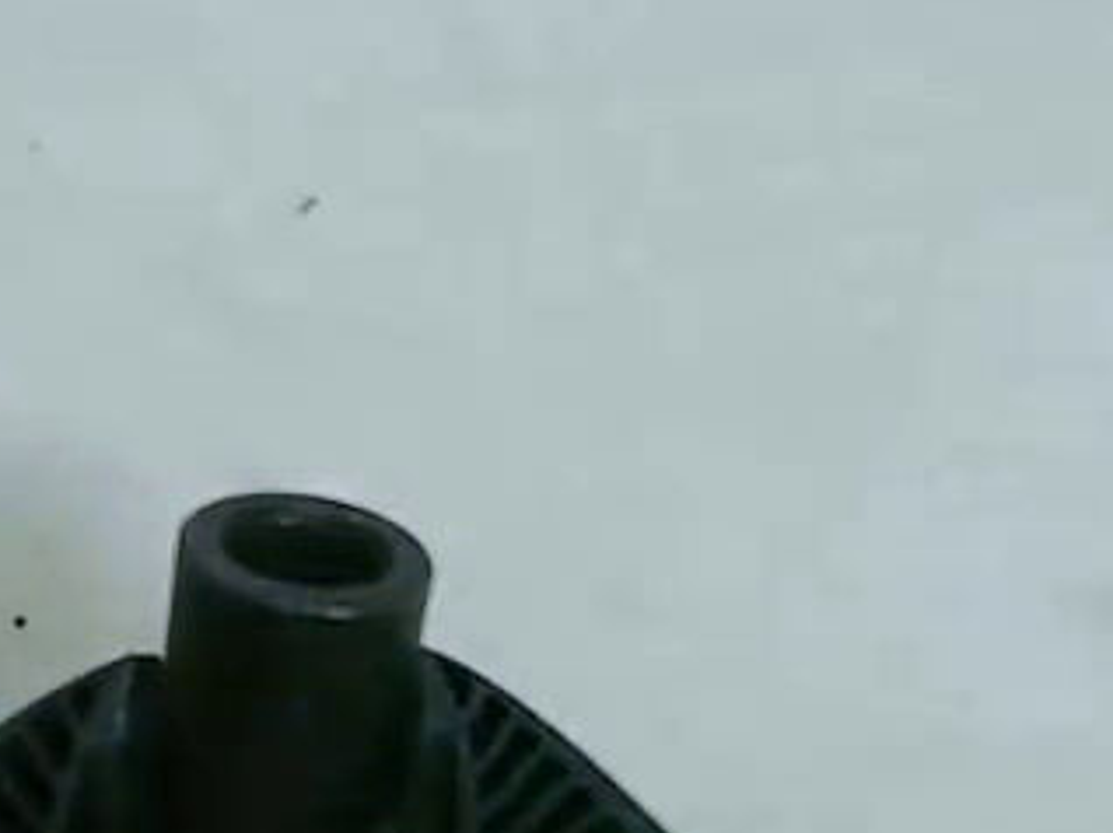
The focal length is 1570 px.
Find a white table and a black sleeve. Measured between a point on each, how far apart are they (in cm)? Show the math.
White table: pixel (764, 106), depth ~ 16.1 cm
Black sleeve: pixel (285, 750), depth ~ 11.7 cm
Gap across the image ~ 7.6 cm
Depth gap = 16.1 - 11.7 = 4.4 cm
Distance = sqrt(gap across the image**2 + depth gap**2) = sqrt(7.6**2 + 4.4**2) = 8.8 cm
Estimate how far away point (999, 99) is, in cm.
16.2
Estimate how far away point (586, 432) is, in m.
0.16
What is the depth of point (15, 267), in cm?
15.9
